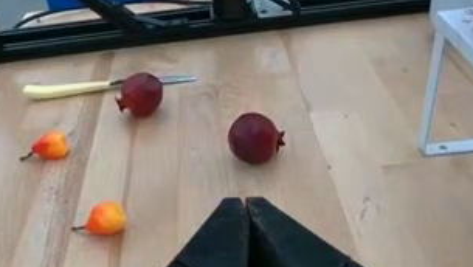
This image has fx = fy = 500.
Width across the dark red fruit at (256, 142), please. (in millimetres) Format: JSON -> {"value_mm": 48}
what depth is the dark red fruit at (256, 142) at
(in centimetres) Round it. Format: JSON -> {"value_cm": 46}
